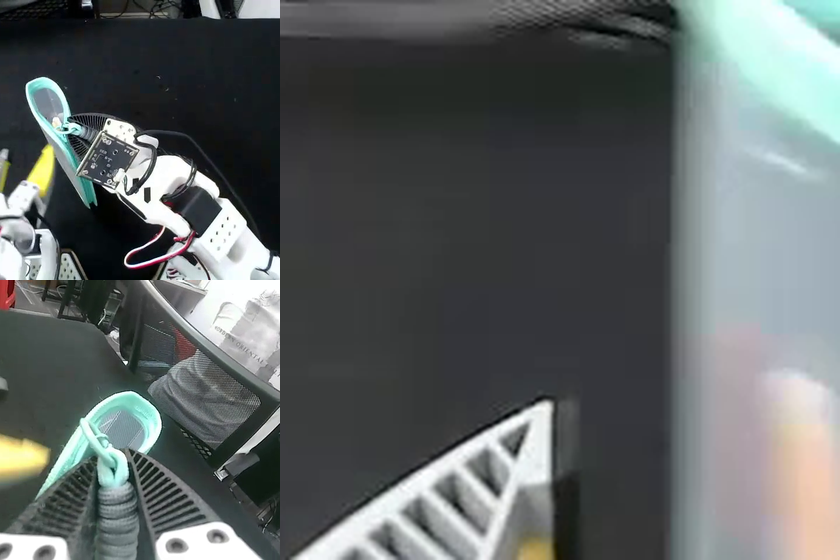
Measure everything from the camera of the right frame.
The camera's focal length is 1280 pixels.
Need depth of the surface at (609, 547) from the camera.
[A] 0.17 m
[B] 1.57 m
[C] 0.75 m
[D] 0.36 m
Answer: D
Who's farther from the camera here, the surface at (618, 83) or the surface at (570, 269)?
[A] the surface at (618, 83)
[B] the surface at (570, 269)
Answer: A
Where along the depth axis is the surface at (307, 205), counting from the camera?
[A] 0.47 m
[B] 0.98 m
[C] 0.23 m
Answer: A
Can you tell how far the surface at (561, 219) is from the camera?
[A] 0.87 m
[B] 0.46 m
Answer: B
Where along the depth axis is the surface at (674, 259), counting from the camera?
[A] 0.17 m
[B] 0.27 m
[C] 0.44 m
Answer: C
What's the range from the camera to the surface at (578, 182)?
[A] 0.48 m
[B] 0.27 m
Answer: A
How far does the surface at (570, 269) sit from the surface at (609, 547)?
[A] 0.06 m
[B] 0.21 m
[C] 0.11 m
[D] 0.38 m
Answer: C
